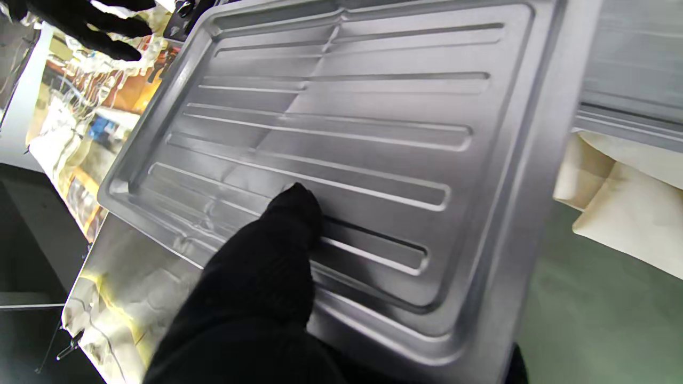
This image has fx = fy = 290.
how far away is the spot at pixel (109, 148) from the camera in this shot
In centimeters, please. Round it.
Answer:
Maybe 165 centimeters.
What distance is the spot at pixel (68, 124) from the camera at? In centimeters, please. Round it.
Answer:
The depth is 205 centimeters.
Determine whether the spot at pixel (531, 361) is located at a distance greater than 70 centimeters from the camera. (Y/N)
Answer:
N.
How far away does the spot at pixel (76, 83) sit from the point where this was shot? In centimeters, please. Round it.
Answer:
218 centimeters.
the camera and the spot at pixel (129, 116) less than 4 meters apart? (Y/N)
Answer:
Y.
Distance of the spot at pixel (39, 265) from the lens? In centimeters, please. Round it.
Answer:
I'd say 315 centimeters.
